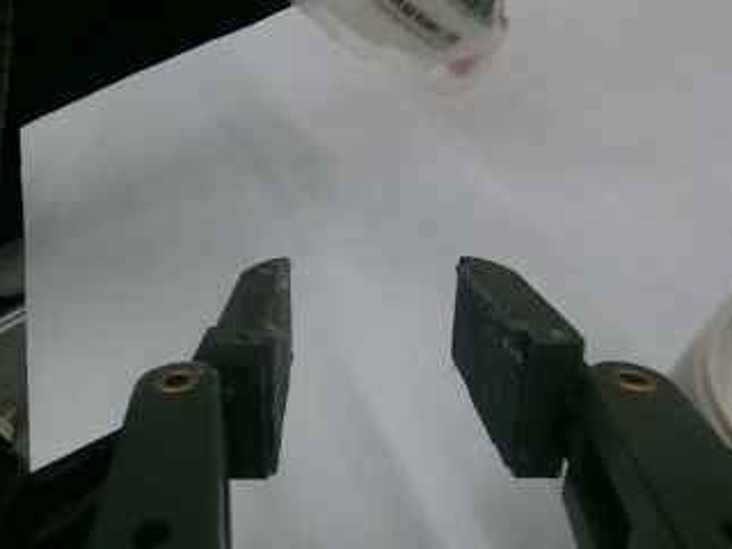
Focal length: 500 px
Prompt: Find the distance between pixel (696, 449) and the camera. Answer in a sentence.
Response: Pixel (696, 449) sits 59 millimeters from the camera.

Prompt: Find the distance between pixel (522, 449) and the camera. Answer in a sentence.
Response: Pixel (522, 449) sits 78 millimeters from the camera.

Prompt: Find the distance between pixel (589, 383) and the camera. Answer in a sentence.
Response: Pixel (589, 383) sits 72 millimeters from the camera.

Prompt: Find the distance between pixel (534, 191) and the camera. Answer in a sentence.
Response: Pixel (534, 191) sits 254 millimeters from the camera.

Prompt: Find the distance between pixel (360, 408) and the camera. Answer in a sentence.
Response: Pixel (360, 408) sits 202 millimeters from the camera.

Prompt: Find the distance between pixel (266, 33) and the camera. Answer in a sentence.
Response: Pixel (266, 33) sits 410 millimeters from the camera.

